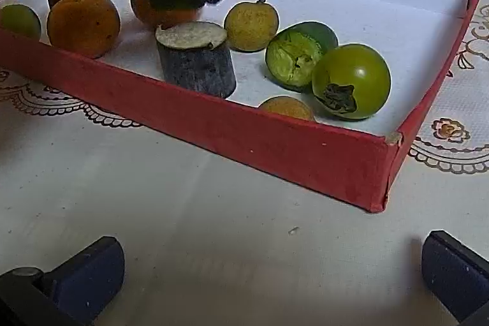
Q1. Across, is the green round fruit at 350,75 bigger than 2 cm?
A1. yes

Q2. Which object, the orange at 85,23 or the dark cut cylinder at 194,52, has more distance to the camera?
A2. the orange

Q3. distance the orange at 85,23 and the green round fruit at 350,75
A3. 15.1 cm

